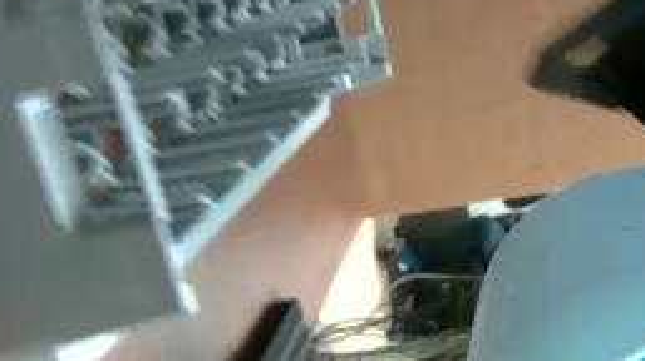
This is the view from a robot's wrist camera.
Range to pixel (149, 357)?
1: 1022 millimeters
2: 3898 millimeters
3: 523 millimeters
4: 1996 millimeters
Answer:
3
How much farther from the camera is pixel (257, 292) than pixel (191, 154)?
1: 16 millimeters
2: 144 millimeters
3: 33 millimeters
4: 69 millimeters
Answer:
2
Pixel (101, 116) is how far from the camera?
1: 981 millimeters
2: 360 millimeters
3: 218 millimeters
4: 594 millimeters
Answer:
2
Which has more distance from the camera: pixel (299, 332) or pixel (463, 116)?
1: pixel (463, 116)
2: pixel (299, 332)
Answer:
1
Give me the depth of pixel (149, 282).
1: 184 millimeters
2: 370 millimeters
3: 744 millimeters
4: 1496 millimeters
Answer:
2
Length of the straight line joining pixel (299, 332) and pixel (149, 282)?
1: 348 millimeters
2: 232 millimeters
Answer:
1
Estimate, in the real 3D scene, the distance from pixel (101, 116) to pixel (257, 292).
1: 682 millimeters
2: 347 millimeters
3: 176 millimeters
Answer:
2
